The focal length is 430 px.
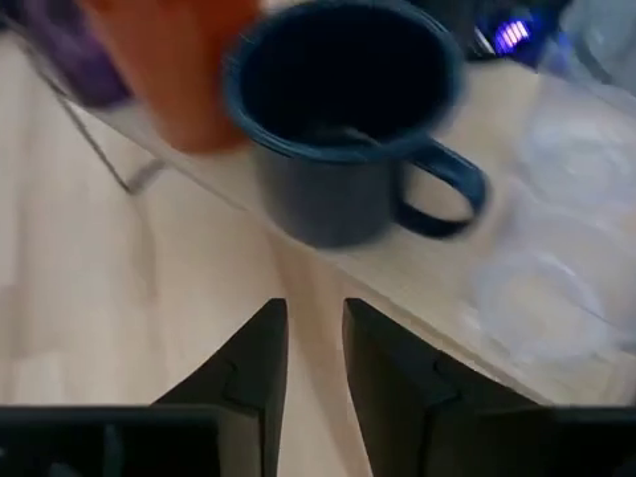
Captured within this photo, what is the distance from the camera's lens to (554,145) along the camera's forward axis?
278mm

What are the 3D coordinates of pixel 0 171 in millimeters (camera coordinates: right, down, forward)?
(-357, -75, 454)

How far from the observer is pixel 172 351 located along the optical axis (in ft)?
1.183

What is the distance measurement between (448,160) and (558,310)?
0.107 meters

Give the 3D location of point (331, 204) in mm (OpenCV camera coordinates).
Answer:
(6, -15, 195)

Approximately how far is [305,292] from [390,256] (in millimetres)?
159

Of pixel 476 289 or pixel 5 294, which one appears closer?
pixel 476 289

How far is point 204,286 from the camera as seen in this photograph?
1.275ft

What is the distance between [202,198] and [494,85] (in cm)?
27.9

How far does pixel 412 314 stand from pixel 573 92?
0.645 ft

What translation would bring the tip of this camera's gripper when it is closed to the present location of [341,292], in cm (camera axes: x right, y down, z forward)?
(1.8, 2.8, 27.4)

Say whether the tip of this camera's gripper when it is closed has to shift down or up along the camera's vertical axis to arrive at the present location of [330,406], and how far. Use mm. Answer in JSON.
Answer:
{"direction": "down", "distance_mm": 113}

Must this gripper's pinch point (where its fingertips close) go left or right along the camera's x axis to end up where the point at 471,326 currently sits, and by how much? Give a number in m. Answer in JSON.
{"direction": "right", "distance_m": 0.074}

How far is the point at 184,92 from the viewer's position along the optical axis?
0.224 m

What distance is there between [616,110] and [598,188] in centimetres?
6.5

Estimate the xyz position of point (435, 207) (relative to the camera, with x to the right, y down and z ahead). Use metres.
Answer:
(0.067, -0.018, 0.254)

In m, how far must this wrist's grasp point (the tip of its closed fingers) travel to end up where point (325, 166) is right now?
0.072

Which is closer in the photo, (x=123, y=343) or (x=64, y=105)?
(x=123, y=343)

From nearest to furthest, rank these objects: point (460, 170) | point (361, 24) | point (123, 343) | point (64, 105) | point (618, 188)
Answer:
1. point (460, 170)
2. point (361, 24)
3. point (618, 188)
4. point (123, 343)
5. point (64, 105)

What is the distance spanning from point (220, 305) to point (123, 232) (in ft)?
0.428

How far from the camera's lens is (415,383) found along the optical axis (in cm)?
6.8

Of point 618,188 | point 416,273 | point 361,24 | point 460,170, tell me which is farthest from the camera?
point 618,188

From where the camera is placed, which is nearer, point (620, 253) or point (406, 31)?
point (406, 31)

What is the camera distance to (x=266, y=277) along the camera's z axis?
1.286 ft

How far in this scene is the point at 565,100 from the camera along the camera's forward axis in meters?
0.295

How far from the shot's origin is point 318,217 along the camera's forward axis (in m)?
0.209

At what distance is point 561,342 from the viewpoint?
0.724 ft
